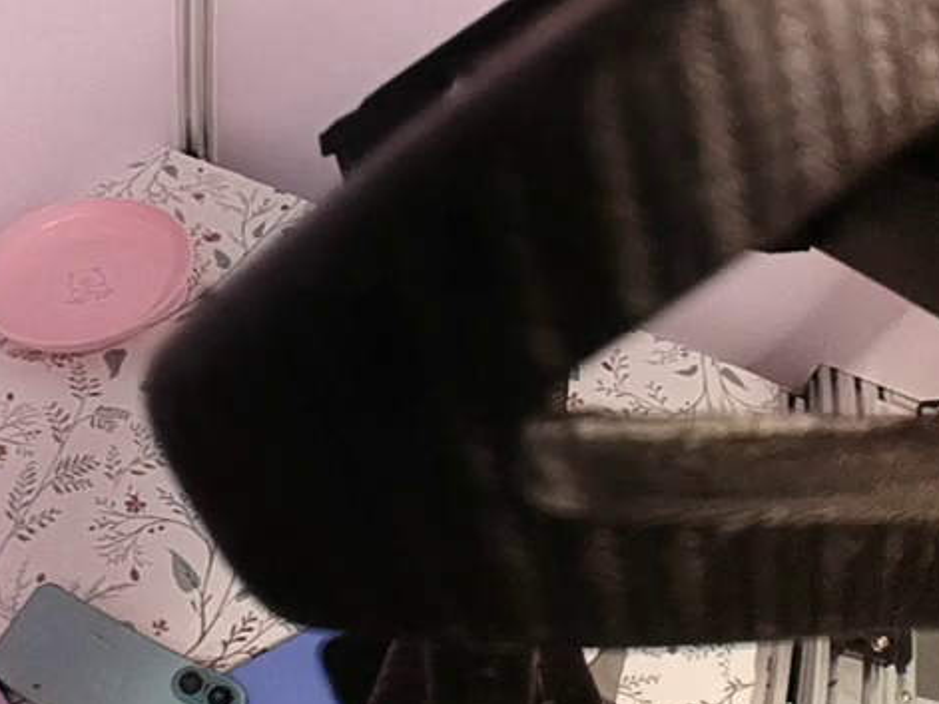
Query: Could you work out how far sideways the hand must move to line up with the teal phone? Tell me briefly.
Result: From here, 179 mm left.
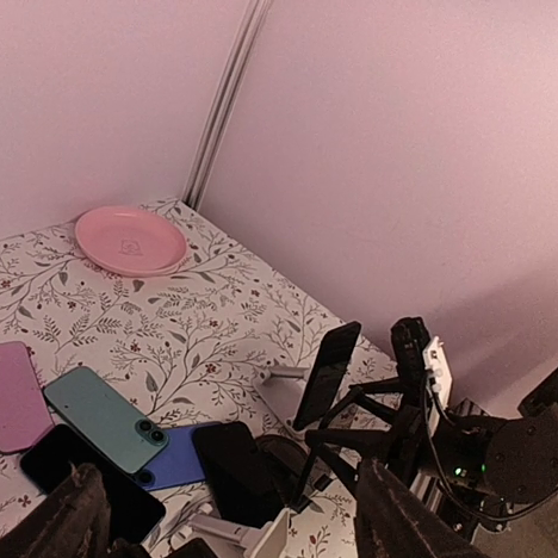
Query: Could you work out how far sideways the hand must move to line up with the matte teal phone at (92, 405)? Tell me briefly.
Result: From here, 155 mm left.
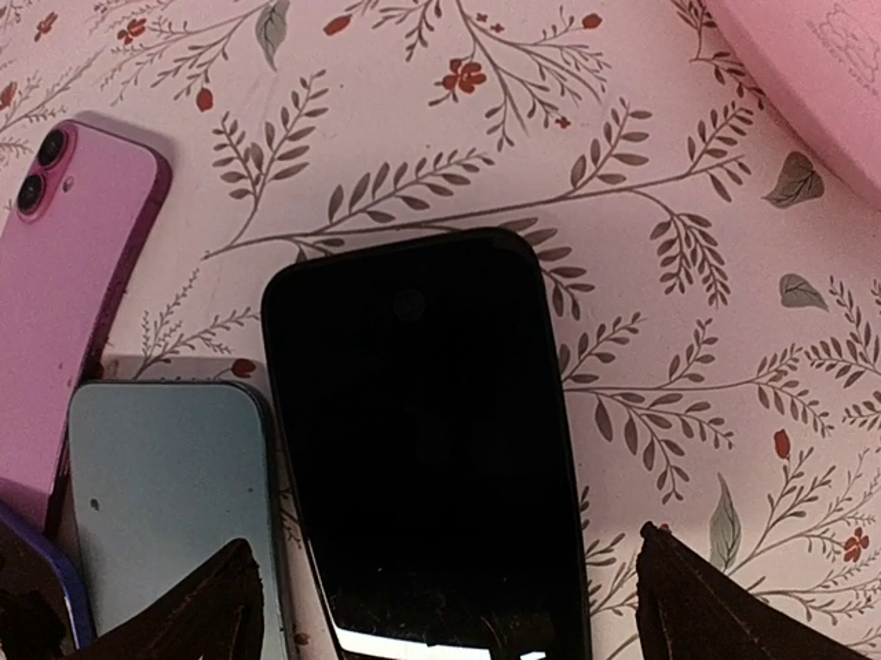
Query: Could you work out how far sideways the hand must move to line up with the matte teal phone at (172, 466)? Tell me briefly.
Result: From here, 76 mm left.
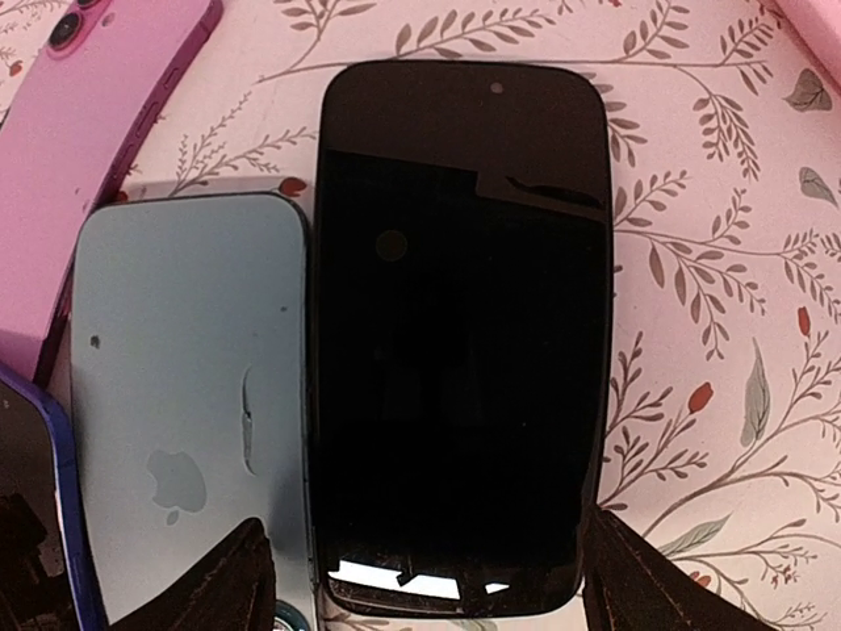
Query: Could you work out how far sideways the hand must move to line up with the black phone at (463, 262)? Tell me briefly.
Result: From here, 8 mm right.
